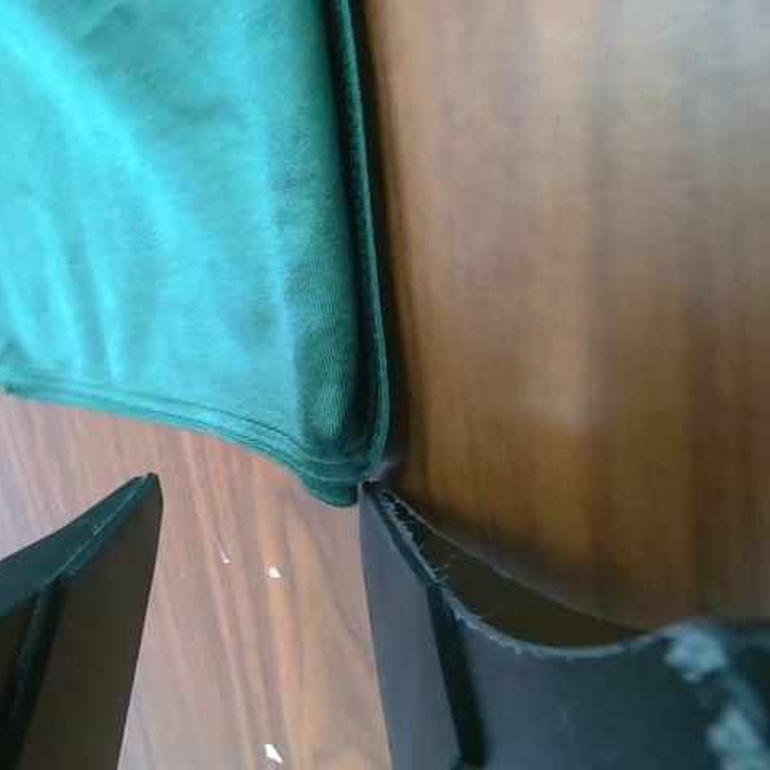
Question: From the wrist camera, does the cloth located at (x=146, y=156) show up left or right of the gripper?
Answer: left

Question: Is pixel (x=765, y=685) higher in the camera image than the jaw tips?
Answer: no

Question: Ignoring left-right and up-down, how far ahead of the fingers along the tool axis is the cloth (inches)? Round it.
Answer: 3

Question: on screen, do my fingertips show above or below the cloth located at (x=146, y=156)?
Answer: below

